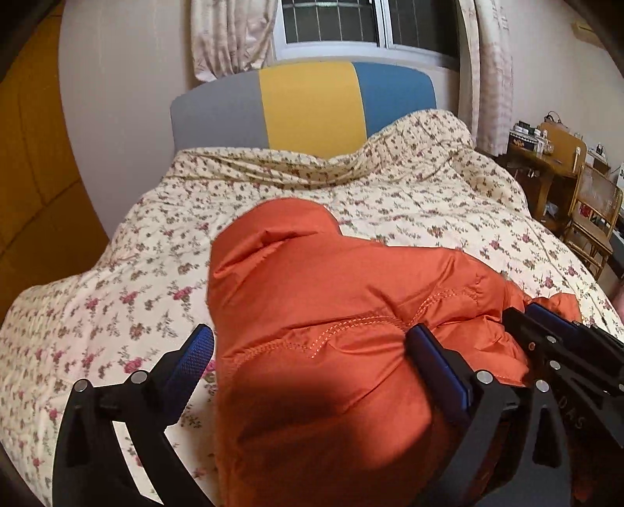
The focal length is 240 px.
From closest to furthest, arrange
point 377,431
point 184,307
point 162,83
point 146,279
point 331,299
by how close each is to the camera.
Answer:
point 377,431
point 331,299
point 184,307
point 146,279
point 162,83

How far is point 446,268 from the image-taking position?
11.5 cm

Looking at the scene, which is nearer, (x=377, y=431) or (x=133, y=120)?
(x=377, y=431)

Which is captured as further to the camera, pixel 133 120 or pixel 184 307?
pixel 133 120

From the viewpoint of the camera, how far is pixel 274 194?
820mm

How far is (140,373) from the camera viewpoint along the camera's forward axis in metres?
0.06

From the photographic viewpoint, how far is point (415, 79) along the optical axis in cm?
75.0

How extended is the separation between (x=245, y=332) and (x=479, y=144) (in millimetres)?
1447

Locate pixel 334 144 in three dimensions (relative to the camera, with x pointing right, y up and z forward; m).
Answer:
(0.084, 0.429, 0.813)

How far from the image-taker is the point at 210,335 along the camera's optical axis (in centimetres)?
10.0

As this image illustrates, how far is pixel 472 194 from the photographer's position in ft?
1.75

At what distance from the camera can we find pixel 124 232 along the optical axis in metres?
0.48

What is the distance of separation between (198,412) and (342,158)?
0.79 meters

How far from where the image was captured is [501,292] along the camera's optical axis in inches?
4.46

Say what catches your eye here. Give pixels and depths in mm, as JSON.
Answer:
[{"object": "orange padded jacket", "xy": [332, 312], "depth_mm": 97}]

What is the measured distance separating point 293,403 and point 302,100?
91.4 centimetres

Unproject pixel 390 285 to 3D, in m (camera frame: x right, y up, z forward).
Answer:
(0.036, -0.011, 0.105)

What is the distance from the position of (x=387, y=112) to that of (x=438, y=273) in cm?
92.8
